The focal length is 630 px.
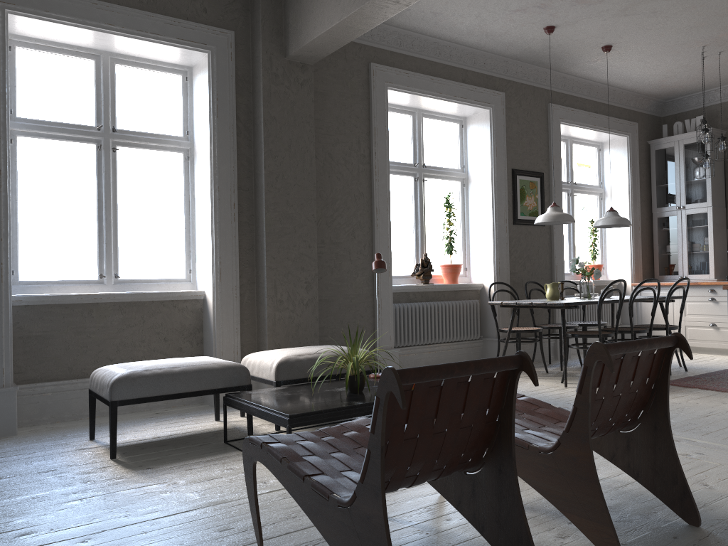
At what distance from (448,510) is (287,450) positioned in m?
0.79

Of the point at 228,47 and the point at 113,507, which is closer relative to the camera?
the point at 113,507

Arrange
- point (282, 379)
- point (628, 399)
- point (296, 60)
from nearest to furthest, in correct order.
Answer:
point (628, 399) → point (282, 379) → point (296, 60)

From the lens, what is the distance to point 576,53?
6.64 metres

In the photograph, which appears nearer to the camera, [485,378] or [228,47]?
[485,378]

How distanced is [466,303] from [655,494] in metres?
4.26

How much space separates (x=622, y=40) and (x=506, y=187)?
1834mm

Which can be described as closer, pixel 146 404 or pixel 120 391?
pixel 120 391

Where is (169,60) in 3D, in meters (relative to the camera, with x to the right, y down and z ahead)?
(-1.78, -1.71, 5.07)

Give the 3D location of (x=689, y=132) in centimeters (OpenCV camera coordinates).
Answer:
(378, -178, 798)

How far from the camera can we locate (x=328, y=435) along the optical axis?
7.83 ft

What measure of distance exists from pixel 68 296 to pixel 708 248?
7111 mm

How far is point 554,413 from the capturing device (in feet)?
9.07

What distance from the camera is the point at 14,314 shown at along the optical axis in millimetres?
4314

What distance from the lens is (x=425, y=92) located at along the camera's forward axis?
621 cm

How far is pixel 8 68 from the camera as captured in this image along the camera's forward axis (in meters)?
4.47

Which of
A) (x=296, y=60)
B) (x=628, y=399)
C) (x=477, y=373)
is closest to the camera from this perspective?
(x=477, y=373)

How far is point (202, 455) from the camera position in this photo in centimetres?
348

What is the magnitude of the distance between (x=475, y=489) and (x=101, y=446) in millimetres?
2635

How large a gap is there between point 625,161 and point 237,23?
5.38 m

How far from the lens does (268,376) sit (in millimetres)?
4096

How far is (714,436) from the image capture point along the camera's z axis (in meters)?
3.62

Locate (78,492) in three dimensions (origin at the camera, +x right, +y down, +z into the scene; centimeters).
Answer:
(-144, 101, 289)
